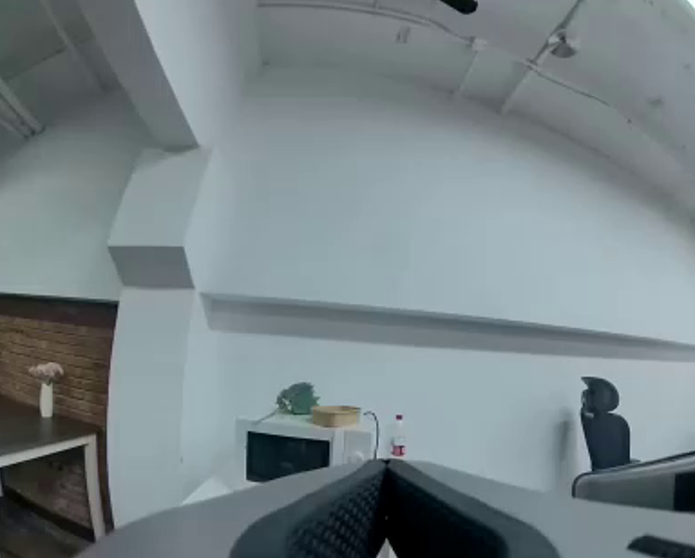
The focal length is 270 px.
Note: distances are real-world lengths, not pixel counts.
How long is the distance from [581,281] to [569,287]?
5.17 inches

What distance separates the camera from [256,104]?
154.5 cm

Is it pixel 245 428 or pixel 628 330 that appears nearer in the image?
pixel 245 428

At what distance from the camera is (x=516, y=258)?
1300mm

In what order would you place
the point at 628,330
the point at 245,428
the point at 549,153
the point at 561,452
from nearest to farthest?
the point at 245,428
the point at 561,452
the point at 628,330
the point at 549,153

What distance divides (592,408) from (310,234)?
5.314 ft

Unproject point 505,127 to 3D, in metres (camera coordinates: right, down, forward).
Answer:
(1.050, -1.097, 1.649)

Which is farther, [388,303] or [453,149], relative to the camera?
[453,149]

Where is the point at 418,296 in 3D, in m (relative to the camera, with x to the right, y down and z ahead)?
(0.319, 0.072, 1.198)

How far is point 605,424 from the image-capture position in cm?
84.4

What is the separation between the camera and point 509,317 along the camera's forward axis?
118.7 cm

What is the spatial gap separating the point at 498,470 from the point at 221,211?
6.303 ft

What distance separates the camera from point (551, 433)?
1.126 metres

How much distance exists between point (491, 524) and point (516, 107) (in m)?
2.483

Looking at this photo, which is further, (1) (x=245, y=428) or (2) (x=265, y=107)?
(2) (x=265, y=107)

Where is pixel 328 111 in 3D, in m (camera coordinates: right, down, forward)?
(-0.127, -0.986, 1.544)

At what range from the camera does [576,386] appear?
3.994 ft

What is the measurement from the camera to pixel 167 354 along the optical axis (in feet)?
3.455

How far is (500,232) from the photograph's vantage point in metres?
1.343

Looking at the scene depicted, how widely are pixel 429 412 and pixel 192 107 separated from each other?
1.781 metres

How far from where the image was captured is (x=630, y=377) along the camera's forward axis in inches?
48.74

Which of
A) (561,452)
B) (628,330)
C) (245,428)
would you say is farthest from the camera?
(628,330)

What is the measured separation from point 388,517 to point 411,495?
0.068ft
